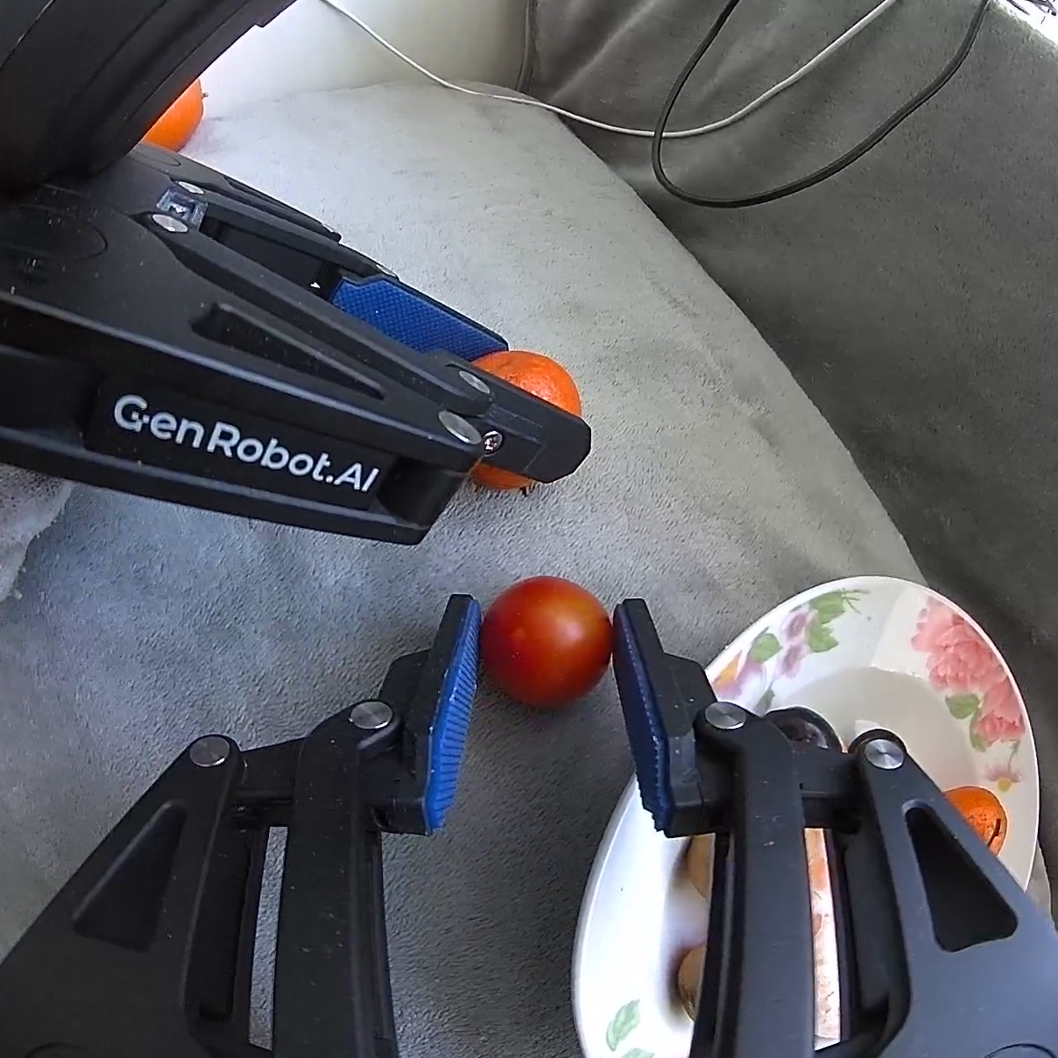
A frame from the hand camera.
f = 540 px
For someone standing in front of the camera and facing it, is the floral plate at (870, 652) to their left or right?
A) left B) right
A) left

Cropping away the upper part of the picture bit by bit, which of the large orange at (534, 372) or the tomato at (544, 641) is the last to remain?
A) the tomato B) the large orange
A) the tomato

